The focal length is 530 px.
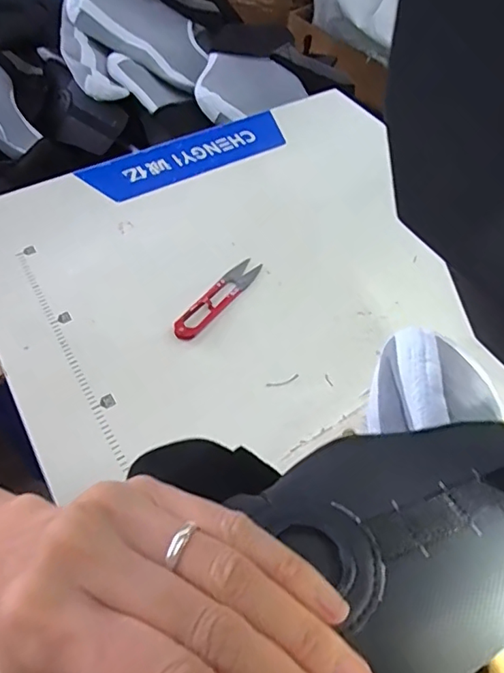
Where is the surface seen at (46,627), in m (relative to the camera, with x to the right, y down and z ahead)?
(-0.055, 0.077, 0.145)

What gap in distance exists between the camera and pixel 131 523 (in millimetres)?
176

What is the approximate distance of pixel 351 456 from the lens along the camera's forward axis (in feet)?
0.77

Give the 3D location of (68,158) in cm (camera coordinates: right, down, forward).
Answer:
(-23.9, -23.2, 66.6)

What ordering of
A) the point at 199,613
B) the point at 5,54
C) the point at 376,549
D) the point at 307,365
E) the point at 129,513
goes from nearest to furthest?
the point at 199,613, the point at 129,513, the point at 376,549, the point at 307,365, the point at 5,54

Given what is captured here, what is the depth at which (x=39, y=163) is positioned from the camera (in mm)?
654

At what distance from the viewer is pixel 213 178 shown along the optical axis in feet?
2.02

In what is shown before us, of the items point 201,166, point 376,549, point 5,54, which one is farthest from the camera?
point 5,54

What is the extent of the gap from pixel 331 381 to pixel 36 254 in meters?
0.32

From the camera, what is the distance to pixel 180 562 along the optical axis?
16.9 cm

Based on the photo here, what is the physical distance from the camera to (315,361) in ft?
1.57

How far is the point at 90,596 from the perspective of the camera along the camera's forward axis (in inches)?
6.02

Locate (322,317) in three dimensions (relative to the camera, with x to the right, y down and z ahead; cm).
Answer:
(6.7, -1.9, 51.2)

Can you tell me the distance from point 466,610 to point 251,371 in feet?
0.94

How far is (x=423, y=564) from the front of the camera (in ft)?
0.66

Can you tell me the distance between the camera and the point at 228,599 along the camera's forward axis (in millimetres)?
164

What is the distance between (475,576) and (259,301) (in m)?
0.34

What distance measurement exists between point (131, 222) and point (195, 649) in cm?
48.0

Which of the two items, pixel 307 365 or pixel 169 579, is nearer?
pixel 169 579

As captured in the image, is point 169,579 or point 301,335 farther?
point 301,335

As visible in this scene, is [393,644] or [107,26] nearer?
[393,644]
